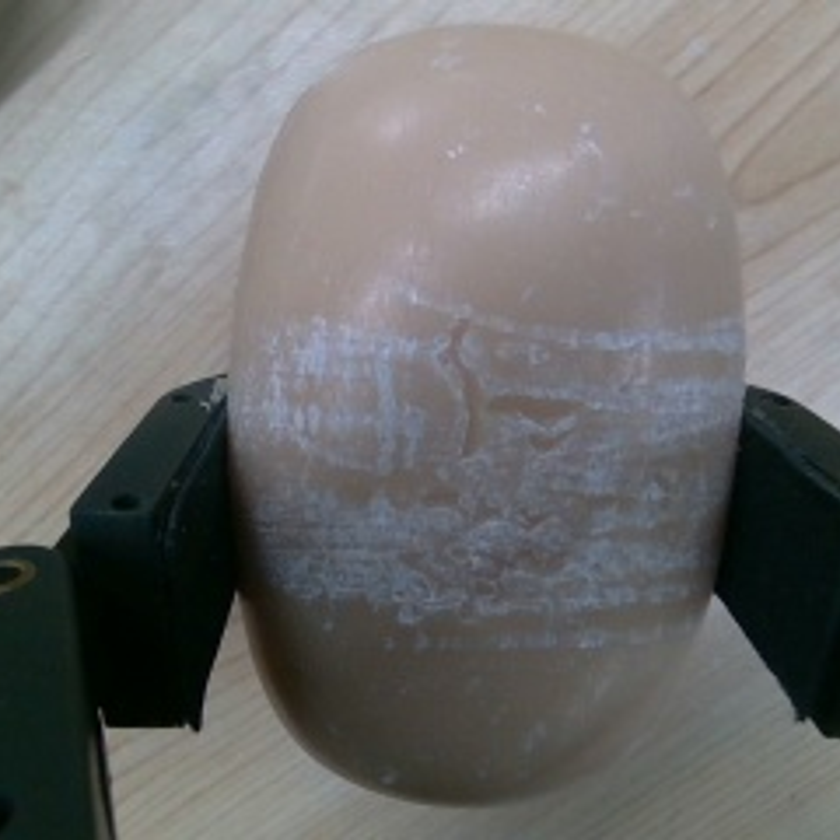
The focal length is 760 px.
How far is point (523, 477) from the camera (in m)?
0.071
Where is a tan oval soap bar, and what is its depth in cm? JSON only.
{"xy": [488, 330], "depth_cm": 6.7}
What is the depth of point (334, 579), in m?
0.075
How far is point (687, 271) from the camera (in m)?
0.070
